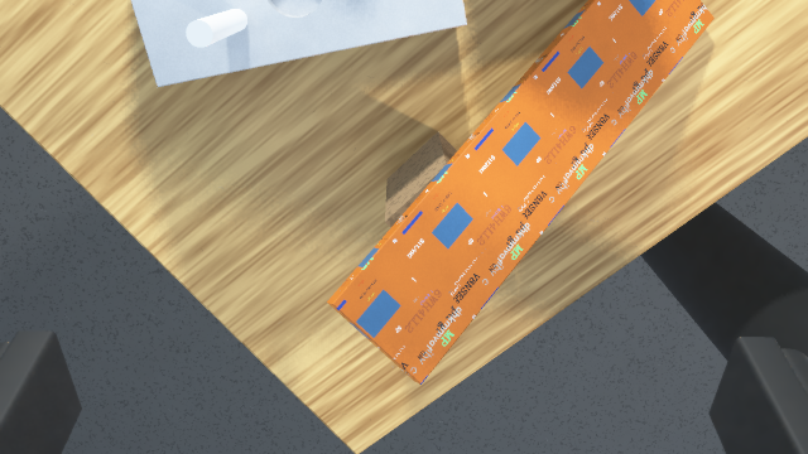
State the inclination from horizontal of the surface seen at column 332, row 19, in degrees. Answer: 0
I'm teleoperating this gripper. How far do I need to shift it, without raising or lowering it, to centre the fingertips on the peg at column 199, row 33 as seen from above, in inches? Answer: 3
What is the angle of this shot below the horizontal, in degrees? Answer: 70
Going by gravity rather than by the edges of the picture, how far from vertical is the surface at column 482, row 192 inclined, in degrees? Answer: 63
